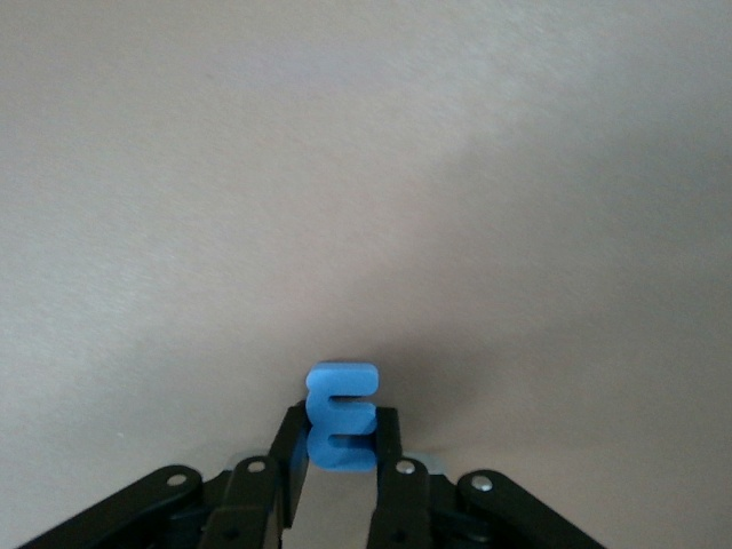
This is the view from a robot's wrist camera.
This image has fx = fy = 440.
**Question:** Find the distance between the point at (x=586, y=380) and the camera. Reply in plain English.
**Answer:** As far as I can tell, the point at (x=586, y=380) is 15.0 cm from the camera.

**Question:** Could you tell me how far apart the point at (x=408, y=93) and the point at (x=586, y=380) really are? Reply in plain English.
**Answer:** From the point at (x=408, y=93) to the point at (x=586, y=380) it is 11.2 cm.

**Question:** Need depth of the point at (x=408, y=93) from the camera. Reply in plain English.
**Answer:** The scene depth at the point at (x=408, y=93) is 14.1 cm.

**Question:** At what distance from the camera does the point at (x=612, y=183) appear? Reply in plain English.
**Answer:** The range from the camera to the point at (x=612, y=183) is 14.2 cm.

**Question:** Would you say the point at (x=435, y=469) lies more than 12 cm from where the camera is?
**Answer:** yes

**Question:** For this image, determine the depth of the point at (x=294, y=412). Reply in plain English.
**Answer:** The z-distance from the camera to the point at (x=294, y=412) is 15.5 cm.

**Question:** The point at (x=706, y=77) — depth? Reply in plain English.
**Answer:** From the lens, the point at (x=706, y=77) is about 13.7 cm away.

